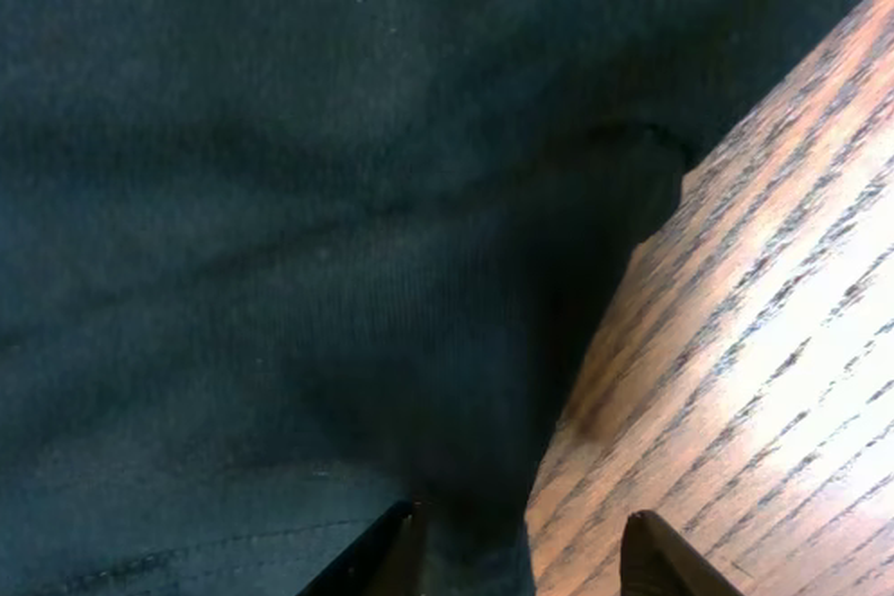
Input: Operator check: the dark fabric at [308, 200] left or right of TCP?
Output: left
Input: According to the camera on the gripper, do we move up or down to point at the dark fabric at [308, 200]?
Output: up
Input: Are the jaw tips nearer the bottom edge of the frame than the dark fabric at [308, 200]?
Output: yes
